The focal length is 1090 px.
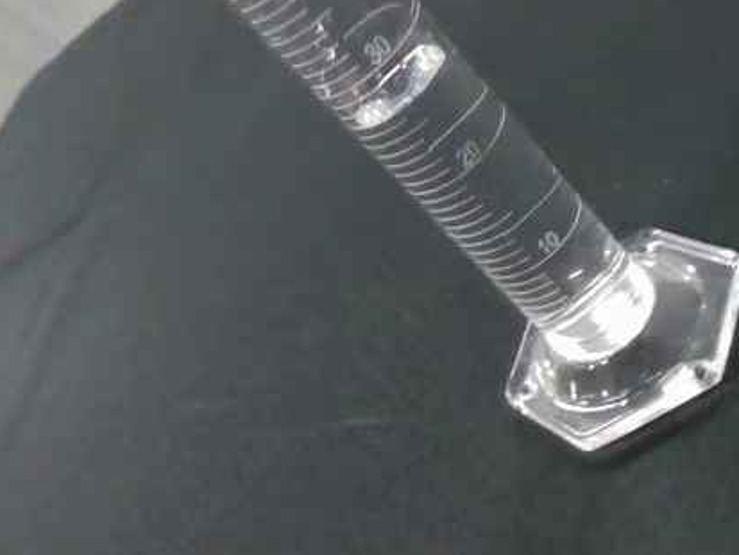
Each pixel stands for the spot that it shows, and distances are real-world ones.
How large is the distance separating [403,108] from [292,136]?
0.273m

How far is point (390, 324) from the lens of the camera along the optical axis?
33.3 cm

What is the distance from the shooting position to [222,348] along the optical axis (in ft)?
1.308

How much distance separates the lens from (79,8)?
2071 mm

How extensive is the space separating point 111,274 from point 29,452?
0.334ft

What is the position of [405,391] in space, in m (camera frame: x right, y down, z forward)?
(0.010, 0.032, 0.307)

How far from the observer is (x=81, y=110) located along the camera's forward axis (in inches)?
29.94

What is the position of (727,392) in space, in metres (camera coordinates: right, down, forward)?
(0.075, 0.024, 0.231)

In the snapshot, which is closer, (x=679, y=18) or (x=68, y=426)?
(x=679, y=18)

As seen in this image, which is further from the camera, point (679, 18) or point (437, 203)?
point (679, 18)

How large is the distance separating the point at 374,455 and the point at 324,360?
0.055 meters

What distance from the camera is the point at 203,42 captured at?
66.3 centimetres

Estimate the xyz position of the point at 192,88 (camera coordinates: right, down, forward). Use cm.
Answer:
(-9.9, -10.6, 61.8)

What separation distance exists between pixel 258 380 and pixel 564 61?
0.476ft

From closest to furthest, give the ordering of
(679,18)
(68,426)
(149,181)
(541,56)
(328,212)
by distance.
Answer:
1. (679,18)
2. (541,56)
3. (328,212)
4. (68,426)
5. (149,181)

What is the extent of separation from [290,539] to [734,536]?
0.428 ft

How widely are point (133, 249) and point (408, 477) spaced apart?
0.280 metres

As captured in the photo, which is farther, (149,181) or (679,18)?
(149,181)

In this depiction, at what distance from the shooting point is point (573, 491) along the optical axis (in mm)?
242

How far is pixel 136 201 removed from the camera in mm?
564

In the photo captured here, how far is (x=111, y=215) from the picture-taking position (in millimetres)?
579

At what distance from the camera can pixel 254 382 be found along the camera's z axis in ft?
1.203

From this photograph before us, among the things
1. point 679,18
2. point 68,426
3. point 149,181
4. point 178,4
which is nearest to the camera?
point 679,18
